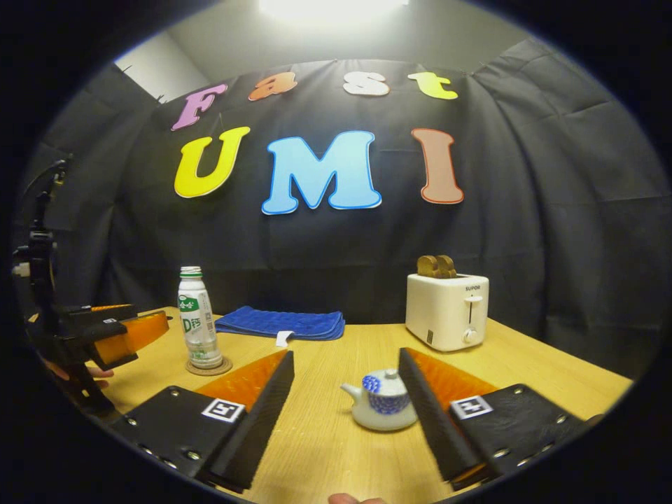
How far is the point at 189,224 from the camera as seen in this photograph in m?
0.655

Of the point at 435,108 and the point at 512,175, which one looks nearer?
the point at 512,175

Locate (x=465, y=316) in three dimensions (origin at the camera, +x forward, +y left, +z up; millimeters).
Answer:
(352, -246, -136)

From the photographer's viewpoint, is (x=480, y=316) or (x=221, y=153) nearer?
(x=480, y=316)

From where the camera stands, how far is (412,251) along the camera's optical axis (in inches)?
24.66

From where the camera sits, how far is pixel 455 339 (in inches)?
13.80

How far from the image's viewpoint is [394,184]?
62.8 centimetres

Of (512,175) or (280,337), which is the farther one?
(512,175)

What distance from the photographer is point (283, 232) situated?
0.639 metres

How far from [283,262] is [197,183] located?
461 mm

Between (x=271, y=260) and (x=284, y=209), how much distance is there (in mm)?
175

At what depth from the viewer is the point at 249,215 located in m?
0.647

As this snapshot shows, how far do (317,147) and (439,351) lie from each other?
728 mm

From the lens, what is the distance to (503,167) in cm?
55.9

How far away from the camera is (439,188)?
24.57 inches

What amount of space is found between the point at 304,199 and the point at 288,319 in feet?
1.292

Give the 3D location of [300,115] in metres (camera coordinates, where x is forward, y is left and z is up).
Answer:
(0.679, 0.133, 0.581)

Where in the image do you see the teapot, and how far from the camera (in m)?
[383,400], 0.168 m
